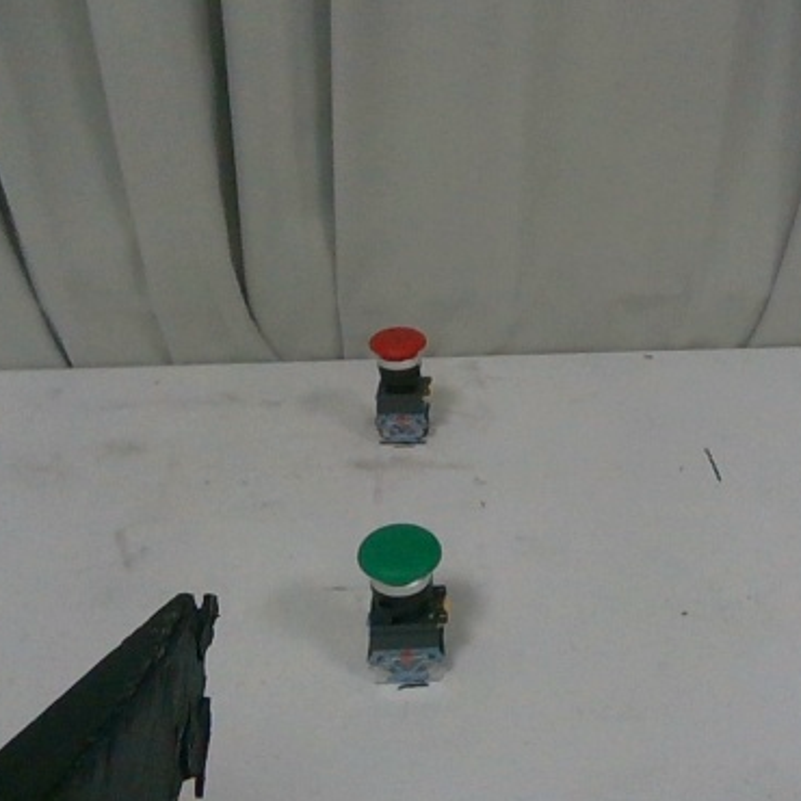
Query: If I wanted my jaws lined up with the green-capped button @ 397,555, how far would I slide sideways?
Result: The horizontal offset in the image from the tool tip to the green-capped button @ 397,555 is 3.4 cm to the left.
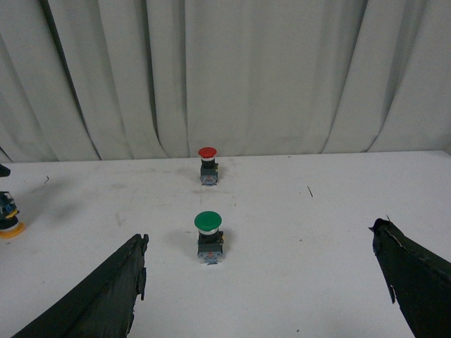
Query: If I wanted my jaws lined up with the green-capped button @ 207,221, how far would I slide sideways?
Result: The horizontal offset in the image from the tool tip to the green-capped button @ 207,221 is 3.4 cm to the left.
